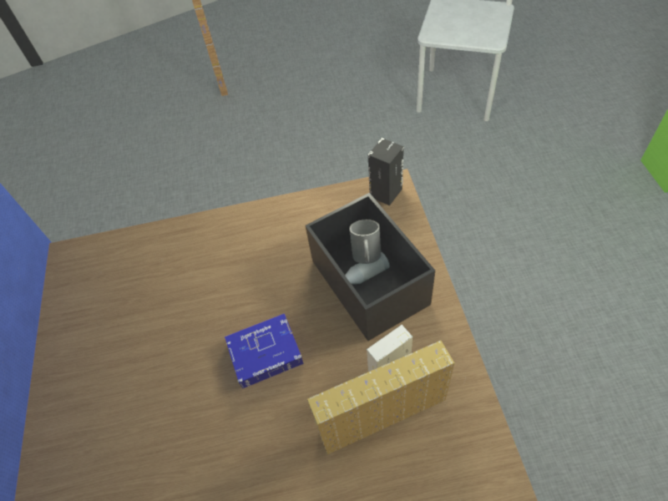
Looking at this photo, what's the depth of the bottle @ (366,270) (feet)?

approx. 4.8 feet

Answer this for the image: the box @ (386,171) closer to the camera than the spot at (577,216)? Yes or no?

yes

How far is the box @ (386,171) located from the mug @ (366,243) (feet)?

approx. 0.8 feet

